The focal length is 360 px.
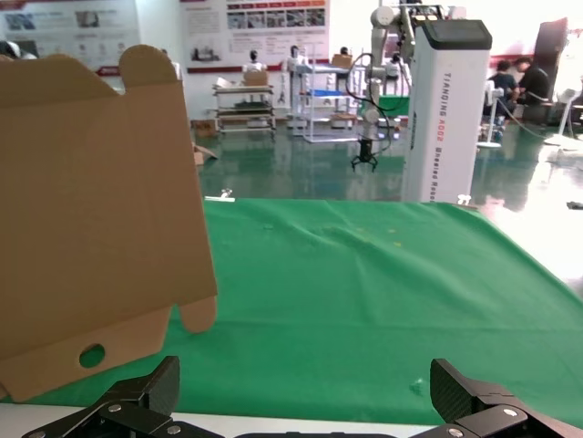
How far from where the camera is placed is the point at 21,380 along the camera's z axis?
352mm

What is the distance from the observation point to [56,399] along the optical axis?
33.8 centimetres

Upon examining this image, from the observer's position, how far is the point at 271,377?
0.35 m

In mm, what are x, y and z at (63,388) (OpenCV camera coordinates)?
(-229, 166, 350)

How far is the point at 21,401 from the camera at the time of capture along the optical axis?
0.33 meters

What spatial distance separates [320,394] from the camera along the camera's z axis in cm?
33.4

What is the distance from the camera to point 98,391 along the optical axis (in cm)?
34.9

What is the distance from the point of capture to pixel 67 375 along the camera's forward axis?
362mm

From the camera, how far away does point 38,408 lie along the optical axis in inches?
12.92

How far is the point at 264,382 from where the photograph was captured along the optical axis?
34.8 cm
